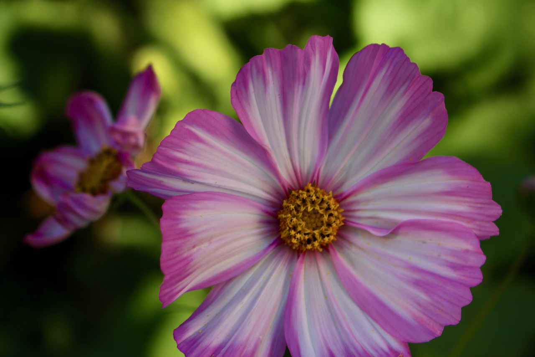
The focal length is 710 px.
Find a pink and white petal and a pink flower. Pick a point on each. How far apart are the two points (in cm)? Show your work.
Pink and white petal: pixel (210, 161), depth ≈ 13.9 cm
Pink flower: pixel (319, 210), depth ≈ 14.6 cm
Gap in the image plane ≈ 2.4 cm
Depth gap = 14.6 - 13.9 = 0.7 cm
Distance = sqrt(gap in the image plane^2 + depth gap^2) = sqrt(2.4^2 + 0.7^2) = 2.5 cm
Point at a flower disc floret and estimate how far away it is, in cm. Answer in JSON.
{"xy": [309, 219], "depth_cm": 14.5}
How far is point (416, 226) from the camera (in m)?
0.138
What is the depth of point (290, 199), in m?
0.148
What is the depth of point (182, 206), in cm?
13.1
